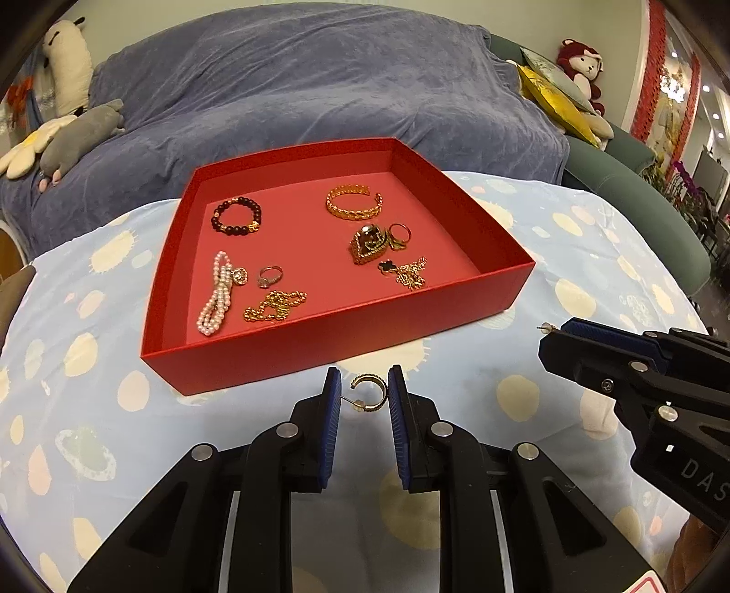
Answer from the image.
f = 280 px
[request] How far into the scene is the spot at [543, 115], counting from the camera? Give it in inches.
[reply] ~33.5 inches.
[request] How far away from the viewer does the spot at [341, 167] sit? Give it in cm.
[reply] ~31.0 centimeters.
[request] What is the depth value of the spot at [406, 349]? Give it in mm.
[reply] ~178 millimeters.
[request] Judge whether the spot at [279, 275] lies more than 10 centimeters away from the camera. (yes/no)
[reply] Yes.
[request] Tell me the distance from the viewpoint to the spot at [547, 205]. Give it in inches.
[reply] ~13.4 inches.
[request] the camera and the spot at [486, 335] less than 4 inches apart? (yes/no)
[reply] No.
